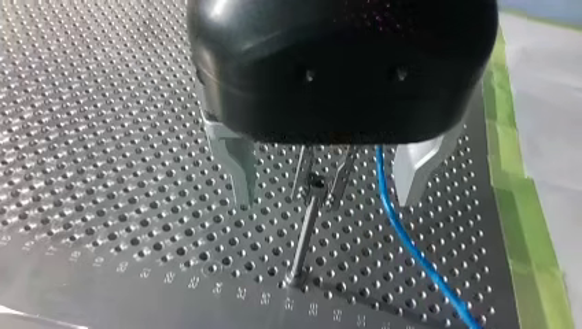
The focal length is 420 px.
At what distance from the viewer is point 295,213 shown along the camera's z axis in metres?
0.400

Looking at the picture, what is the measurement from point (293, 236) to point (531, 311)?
0.218m

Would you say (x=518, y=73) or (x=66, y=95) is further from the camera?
(x=518, y=73)

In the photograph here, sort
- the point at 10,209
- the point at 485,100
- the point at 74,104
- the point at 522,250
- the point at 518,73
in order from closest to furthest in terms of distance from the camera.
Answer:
the point at 10,209 → the point at 522,250 → the point at 74,104 → the point at 485,100 → the point at 518,73

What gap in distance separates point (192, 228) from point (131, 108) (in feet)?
0.582

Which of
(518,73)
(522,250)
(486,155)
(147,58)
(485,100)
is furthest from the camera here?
(518,73)

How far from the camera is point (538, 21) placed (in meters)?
0.761

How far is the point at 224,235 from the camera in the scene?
0.375 meters

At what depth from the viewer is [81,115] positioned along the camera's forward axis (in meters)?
0.450

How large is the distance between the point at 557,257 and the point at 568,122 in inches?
9.85

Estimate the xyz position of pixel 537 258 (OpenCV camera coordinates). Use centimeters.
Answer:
(23.2, 7.8, 40.3)

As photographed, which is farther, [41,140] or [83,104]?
[83,104]

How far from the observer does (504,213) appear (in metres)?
0.436

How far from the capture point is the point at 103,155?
0.417 meters

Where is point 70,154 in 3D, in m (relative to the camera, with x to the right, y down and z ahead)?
(-0.223, -0.023, 0.416)

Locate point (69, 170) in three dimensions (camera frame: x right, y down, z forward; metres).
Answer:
(-0.216, -0.006, 0.400)

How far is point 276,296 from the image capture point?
1.123ft

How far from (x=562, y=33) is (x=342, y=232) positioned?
0.634 meters

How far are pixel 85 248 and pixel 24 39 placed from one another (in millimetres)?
335

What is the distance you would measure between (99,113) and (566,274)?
0.501 meters

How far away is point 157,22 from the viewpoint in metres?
0.586

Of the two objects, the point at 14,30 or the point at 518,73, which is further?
the point at 518,73

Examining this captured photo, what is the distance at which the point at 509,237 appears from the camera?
0.415 meters
